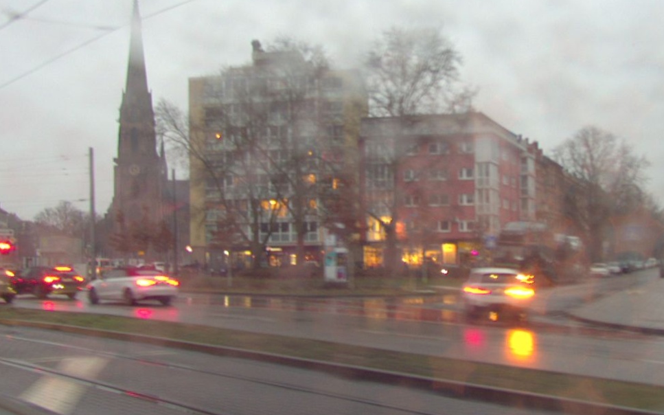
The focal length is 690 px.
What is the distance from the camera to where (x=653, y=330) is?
51.9ft

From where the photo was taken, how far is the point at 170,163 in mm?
61351

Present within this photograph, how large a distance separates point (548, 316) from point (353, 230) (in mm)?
17653

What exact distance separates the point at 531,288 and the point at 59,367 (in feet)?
42.7

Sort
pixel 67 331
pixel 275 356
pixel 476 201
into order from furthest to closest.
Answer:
pixel 476 201 > pixel 67 331 > pixel 275 356

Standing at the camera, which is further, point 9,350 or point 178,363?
point 9,350

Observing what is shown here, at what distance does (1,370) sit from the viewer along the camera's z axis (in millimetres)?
9613

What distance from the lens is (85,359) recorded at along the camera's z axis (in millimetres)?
10749

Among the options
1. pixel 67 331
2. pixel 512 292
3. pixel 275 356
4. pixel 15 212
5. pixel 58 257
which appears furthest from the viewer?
pixel 58 257

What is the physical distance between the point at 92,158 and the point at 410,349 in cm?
4679

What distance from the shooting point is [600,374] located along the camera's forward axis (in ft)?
29.4

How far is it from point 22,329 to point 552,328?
13253 mm

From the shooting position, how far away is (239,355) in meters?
10.4

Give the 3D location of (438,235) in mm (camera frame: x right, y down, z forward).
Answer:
(6901, 1793, 44396)

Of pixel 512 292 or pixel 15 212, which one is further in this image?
pixel 15 212

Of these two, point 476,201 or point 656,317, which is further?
point 476,201

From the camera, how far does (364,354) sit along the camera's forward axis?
1021 cm

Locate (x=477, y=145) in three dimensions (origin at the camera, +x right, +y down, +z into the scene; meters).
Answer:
(16.23, -6.64, 76.79)

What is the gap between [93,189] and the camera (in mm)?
53507

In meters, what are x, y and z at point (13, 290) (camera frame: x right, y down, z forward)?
(-12.58, 3.23, 27.03)

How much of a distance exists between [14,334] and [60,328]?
1058 mm

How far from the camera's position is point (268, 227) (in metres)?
78.5

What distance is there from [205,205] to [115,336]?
5285cm
